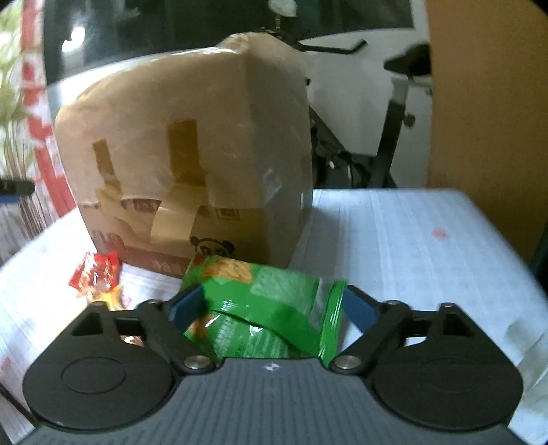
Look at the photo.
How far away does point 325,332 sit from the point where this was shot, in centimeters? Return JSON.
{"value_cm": 15.8}
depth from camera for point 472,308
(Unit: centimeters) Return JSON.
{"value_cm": 17.8}
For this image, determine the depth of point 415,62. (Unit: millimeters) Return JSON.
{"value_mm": 546}
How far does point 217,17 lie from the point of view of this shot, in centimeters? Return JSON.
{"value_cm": 115.1}
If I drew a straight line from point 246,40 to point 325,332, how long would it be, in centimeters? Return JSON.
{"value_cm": 20.1}
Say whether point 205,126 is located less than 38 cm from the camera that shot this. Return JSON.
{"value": true}
